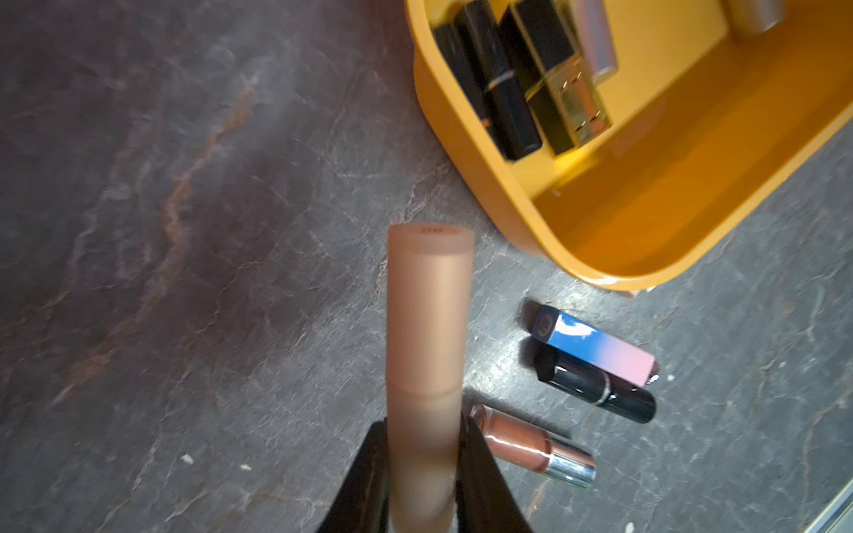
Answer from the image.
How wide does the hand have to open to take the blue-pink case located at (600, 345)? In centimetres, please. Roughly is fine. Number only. 2
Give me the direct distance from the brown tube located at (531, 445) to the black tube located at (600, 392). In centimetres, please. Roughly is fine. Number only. 5
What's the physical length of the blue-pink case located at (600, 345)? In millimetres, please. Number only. 75
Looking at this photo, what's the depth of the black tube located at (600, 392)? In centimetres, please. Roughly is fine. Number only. 17
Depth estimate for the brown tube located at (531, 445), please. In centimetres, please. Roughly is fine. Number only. 17
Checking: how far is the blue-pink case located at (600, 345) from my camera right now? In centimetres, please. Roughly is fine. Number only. 17
